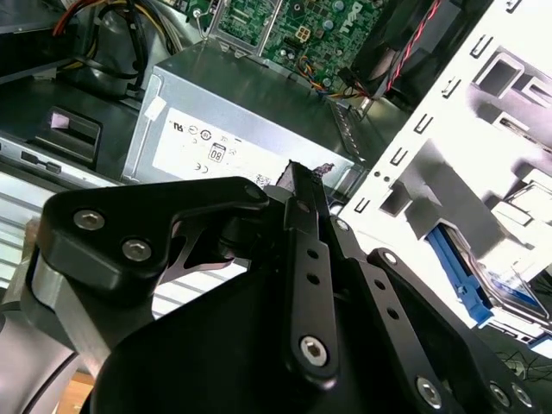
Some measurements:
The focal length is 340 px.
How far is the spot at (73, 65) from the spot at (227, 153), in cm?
21.9cm
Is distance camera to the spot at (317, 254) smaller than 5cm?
no
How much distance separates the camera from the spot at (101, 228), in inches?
2.9in
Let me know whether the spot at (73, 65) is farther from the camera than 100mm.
yes
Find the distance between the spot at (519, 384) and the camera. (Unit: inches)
3.1in
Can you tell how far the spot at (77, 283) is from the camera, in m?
0.070m
